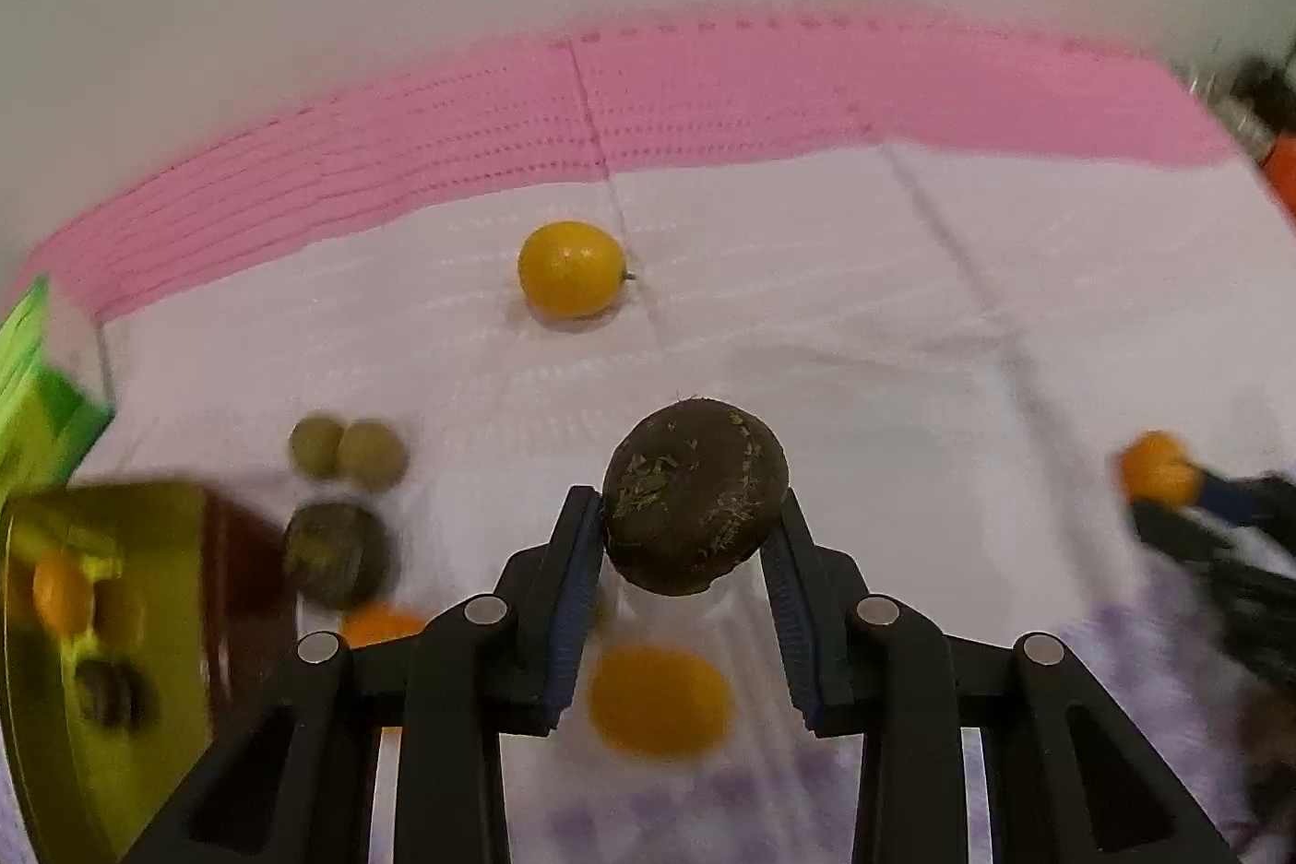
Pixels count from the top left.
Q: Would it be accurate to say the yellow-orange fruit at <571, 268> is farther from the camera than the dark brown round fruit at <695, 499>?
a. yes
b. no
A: a
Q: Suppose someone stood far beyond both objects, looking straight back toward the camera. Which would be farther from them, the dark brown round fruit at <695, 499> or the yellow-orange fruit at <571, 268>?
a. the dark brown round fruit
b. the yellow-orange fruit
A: a
